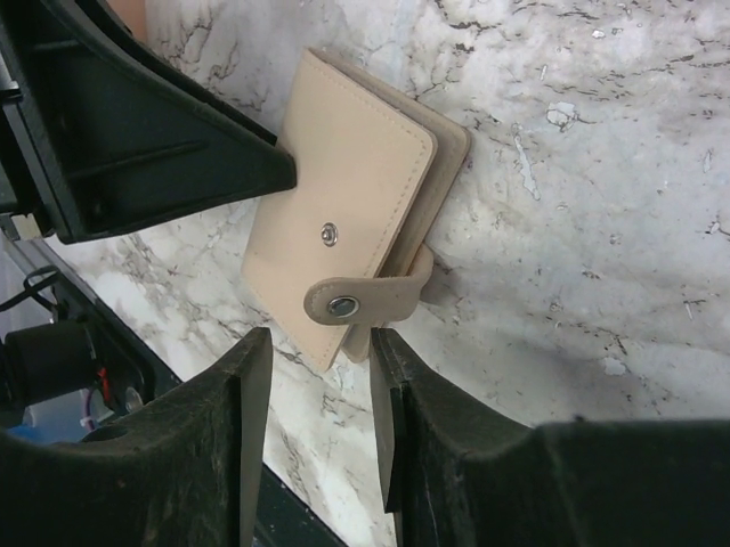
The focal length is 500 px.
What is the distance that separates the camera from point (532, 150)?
5.86 inches

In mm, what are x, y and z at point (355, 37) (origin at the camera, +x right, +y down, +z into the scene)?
(-4, -88, 184)

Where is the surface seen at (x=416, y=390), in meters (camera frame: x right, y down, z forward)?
(0.010, 0.022, 0.094)

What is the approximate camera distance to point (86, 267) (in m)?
0.420

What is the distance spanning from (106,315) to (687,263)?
16.37 inches

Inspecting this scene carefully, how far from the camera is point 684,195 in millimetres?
126

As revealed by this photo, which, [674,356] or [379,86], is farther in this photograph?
[379,86]

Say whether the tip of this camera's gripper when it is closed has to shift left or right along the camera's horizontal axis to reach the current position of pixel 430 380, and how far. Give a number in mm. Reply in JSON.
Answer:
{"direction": "right", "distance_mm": 26}

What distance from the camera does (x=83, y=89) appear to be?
0.518ft

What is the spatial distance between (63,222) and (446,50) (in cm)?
14.1

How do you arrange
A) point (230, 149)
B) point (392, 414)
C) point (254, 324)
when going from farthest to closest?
point (254, 324) > point (230, 149) > point (392, 414)

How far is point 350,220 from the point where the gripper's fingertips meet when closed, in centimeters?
4.8

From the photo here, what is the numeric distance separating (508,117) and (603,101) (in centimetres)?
2.7

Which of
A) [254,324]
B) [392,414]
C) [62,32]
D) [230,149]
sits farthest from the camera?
[254,324]

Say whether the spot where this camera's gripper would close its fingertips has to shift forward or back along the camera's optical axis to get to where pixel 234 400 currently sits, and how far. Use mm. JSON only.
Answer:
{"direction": "back", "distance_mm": 53}

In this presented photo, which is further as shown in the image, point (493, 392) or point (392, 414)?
point (493, 392)

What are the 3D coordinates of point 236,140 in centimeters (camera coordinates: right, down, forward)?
(-4.7, -4.9, 18.1)

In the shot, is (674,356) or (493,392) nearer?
(674,356)

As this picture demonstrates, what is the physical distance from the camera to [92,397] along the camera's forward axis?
0.462 m

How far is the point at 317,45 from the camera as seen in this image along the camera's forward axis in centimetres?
19.7

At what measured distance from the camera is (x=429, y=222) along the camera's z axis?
0.565 feet

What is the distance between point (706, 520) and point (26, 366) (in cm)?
44.4

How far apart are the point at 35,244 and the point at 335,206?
48.5 cm

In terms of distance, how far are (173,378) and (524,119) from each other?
29.5 cm

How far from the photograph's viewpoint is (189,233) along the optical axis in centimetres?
29.1

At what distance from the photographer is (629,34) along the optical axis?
0.127 m

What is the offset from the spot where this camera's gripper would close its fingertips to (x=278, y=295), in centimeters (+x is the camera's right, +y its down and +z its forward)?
(-2.5, -1.0, 6.5)
